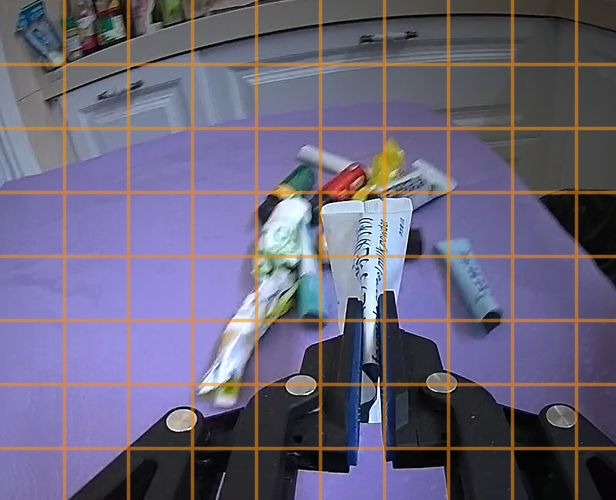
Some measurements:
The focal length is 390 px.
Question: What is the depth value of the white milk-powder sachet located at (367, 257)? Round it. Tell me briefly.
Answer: Somewhere near 13 centimetres.

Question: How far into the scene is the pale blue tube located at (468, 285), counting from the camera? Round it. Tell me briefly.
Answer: Somewhere near 21 centimetres.

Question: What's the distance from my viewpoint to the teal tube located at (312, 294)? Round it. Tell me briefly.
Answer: Looks like 22 centimetres.

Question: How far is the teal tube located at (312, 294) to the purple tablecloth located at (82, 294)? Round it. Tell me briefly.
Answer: Approximately 21 centimetres.

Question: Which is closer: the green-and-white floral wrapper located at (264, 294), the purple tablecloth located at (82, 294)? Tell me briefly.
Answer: The green-and-white floral wrapper, I think.

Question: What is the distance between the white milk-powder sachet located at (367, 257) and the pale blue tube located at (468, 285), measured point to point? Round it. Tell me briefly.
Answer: Around 11 centimetres.

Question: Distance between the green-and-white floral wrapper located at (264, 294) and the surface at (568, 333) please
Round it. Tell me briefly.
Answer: About 18 centimetres, straight-line.

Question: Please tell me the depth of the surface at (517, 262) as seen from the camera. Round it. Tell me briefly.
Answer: The depth is 23 centimetres.

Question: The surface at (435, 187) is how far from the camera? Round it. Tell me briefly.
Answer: Close to 30 centimetres.

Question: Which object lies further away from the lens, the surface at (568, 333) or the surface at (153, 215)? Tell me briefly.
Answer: It's the surface at (153, 215).

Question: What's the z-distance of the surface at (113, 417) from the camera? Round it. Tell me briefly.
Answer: 19 centimetres.

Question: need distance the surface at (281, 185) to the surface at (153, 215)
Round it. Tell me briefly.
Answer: About 15 centimetres, straight-line.

